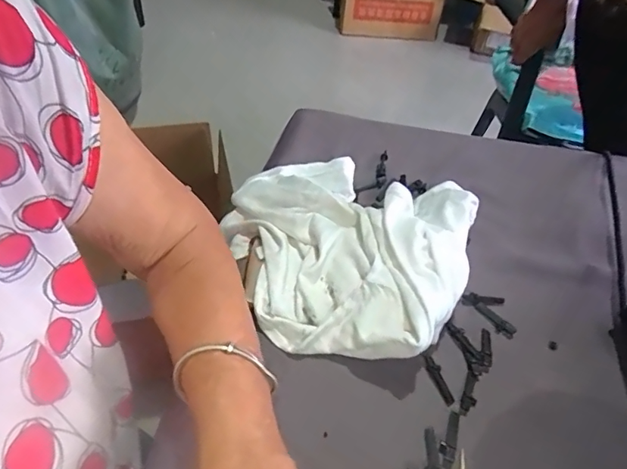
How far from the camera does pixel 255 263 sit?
1.328ft

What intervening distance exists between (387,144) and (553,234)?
0.665ft

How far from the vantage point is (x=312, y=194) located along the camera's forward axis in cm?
42.8

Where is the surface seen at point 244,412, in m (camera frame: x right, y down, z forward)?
(-0.035, 0.092, 0.250)

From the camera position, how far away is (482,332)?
1.224 ft

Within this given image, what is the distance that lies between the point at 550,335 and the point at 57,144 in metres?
0.357

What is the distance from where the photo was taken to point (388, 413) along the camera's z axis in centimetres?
32.7

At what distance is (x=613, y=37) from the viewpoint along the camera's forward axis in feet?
2.195

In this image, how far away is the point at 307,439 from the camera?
0.311 metres

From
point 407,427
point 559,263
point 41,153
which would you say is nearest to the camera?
point 41,153

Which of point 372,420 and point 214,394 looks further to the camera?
point 372,420

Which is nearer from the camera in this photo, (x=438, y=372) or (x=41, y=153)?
(x=41, y=153)

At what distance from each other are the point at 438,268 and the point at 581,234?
0.606 ft

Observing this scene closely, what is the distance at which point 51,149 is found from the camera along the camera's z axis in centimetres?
23.0

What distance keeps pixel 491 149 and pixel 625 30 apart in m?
0.304

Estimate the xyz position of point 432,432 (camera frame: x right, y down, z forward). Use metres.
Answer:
(0.078, 0.130, 0.316)

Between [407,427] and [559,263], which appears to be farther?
[559,263]

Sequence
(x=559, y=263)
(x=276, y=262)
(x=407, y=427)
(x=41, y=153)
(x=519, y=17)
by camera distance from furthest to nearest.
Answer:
(x=519, y=17) → (x=559, y=263) → (x=276, y=262) → (x=407, y=427) → (x=41, y=153)

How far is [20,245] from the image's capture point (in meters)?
0.233

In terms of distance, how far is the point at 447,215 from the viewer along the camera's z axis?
1.349ft

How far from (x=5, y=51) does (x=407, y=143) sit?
428 millimetres

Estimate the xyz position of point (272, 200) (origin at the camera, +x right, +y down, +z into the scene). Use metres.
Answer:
(-0.037, -0.031, 0.446)

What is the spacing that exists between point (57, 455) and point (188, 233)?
13.9cm
